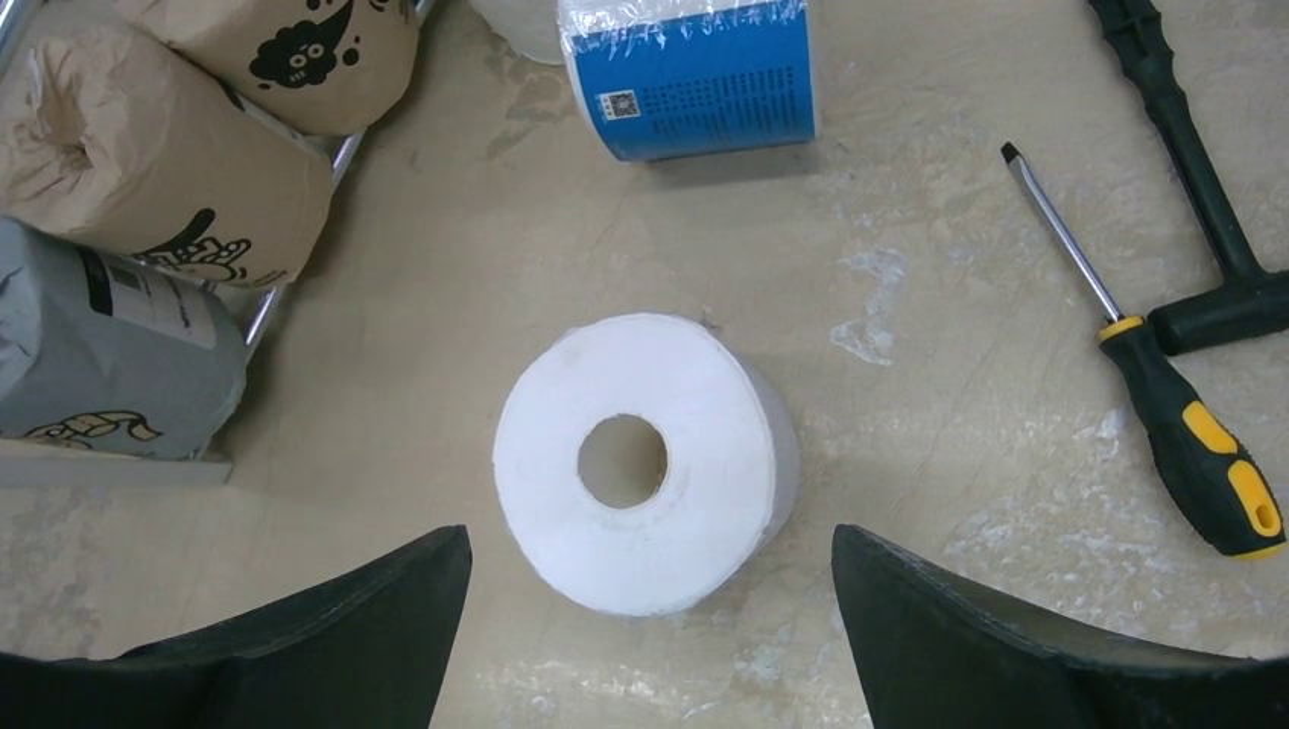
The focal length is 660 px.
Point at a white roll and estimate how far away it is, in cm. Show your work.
Position in the image: (633, 561)
Edges: (539, 357), (738, 569)
Apparent size = √((738 − 539)² + (569 − 357)²) = 291 px
True size ≈ 10.9 cm
Distance from the camera = focal length × true size / apparent size = 660 × 10.9 / 291 = 24.7 cm
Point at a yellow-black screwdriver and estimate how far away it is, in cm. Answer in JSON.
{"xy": [1210, 474], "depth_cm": 25.1}
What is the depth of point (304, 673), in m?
0.08
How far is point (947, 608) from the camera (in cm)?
9.0
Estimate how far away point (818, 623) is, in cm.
31.2
